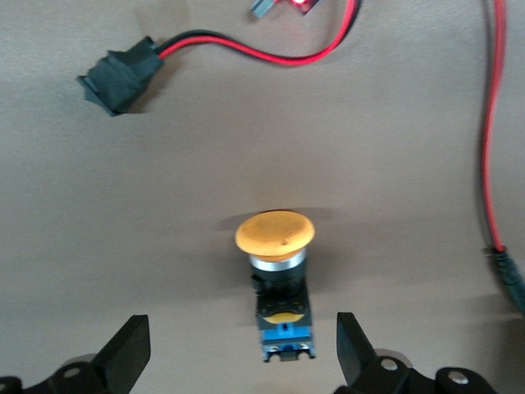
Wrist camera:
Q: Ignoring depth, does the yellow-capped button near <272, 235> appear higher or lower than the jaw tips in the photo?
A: higher
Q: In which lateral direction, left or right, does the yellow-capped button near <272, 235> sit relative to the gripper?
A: right
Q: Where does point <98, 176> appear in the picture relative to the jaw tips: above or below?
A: above
